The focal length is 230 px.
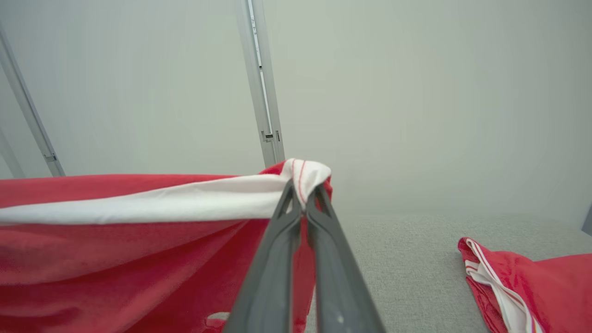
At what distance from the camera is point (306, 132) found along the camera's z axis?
2.351 feet

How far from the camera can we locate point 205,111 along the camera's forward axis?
2.502ft

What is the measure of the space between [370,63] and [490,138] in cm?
39.3

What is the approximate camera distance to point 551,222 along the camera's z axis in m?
0.386

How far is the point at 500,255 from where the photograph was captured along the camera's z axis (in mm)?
291

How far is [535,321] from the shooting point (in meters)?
0.193

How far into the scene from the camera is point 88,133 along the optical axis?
2.950 feet

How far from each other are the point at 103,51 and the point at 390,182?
1063 millimetres

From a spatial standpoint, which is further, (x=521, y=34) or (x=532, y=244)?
(x=521, y=34)

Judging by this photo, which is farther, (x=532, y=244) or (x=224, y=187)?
(x=532, y=244)

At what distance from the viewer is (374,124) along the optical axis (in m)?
0.667

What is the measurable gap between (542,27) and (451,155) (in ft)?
1.211

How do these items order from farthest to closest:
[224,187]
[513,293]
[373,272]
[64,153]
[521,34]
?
[64,153], [521,34], [373,272], [513,293], [224,187]

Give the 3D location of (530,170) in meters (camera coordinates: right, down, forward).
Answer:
(0.665, 0.016, 0.621)

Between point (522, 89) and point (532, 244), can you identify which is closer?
point (532, 244)

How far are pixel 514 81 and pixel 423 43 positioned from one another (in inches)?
9.89

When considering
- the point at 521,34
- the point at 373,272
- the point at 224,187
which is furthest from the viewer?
the point at 521,34

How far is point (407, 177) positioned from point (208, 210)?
2.292 ft

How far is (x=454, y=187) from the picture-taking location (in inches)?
26.73

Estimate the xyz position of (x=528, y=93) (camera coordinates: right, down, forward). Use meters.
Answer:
(0.602, -0.186, 0.566)

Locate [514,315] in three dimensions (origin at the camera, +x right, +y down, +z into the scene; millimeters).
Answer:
(214, 147, 210)

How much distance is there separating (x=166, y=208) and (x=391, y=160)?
675 millimetres

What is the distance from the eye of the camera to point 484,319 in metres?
0.233
